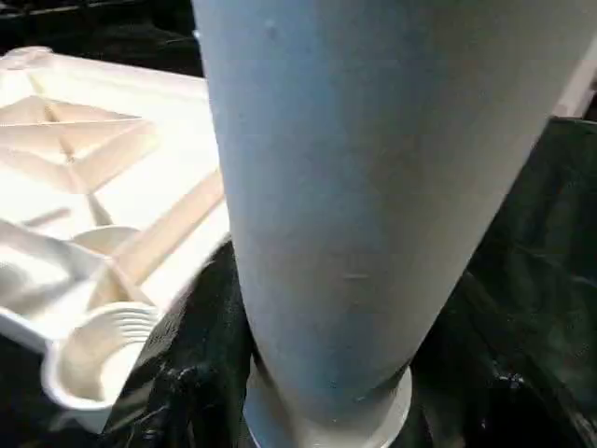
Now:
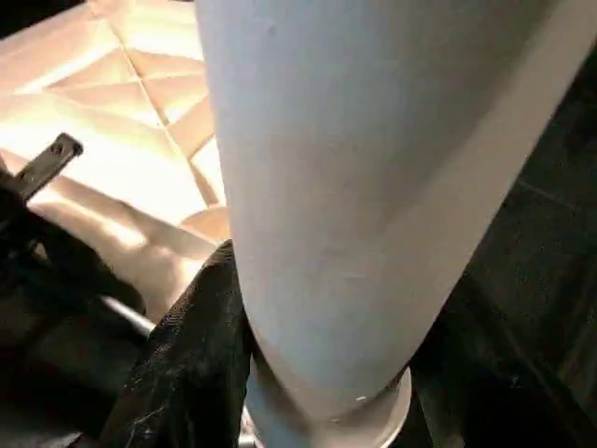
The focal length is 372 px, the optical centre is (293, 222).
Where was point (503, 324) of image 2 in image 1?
on the gripper
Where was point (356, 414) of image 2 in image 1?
on the gripper
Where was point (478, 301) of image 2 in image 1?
on the gripper
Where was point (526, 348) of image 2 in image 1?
on the gripper
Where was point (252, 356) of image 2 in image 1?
on the gripper
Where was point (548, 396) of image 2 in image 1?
on the gripper
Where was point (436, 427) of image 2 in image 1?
on the gripper
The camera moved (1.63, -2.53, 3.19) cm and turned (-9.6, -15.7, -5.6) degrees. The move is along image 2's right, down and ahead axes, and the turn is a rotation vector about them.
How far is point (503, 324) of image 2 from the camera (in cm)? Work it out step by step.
In image 1: it moves with the camera, so can't triangulate
Estimated depth ~ 7.0 cm
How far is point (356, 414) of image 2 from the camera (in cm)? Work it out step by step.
In image 1: it moves with the camera, so can't triangulate
Estimated depth ~ 8.9 cm
